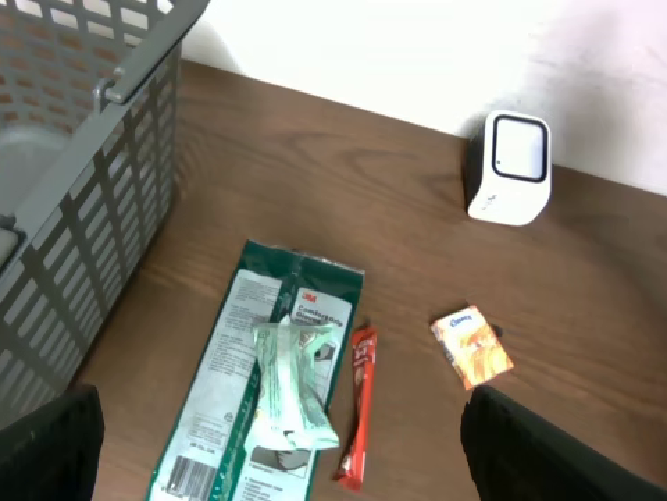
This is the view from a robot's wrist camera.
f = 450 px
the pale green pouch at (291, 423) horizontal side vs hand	right
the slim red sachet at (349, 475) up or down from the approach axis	down
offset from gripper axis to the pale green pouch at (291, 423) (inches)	right by 0.4; down by 9.2
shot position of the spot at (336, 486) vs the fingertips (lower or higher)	lower
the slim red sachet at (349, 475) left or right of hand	right
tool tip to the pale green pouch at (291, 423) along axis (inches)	8.4
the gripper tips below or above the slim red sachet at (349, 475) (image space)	above
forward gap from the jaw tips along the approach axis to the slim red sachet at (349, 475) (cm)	20.1
